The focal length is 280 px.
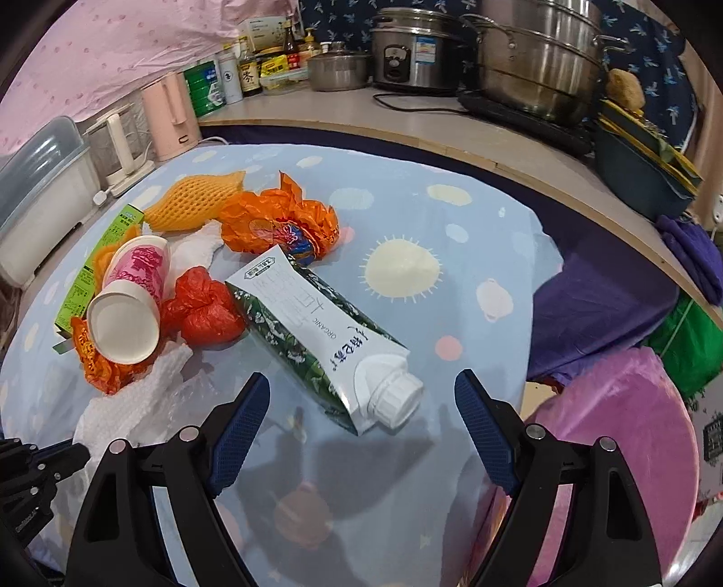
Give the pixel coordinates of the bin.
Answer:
(619,434)

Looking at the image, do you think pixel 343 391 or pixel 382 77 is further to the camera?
pixel 382 77

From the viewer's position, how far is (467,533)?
0.113 m

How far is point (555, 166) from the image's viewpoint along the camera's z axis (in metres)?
0.315

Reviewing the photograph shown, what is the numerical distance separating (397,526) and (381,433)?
5.9cm

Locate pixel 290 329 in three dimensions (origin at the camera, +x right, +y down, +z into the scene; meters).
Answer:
(-0.038, 0.014, 0.141)

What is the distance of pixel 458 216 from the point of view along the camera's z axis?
26.6cm

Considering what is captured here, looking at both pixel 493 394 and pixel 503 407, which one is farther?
pixel 493 394

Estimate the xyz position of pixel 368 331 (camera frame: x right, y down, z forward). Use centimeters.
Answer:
(0.3, 1.4, 14.3)

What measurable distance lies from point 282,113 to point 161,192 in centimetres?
30.1

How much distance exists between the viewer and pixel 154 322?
0.429ft

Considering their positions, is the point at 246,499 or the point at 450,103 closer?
the point at 246,499

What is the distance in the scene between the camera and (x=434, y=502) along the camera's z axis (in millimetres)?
128

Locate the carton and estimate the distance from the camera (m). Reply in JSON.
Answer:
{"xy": [316, 339], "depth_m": 0.139}

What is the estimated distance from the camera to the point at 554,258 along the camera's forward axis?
33.6 centimetres

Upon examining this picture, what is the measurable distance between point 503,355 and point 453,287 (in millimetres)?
67

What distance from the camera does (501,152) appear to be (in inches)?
12.68

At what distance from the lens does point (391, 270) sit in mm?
223

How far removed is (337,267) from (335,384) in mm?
121
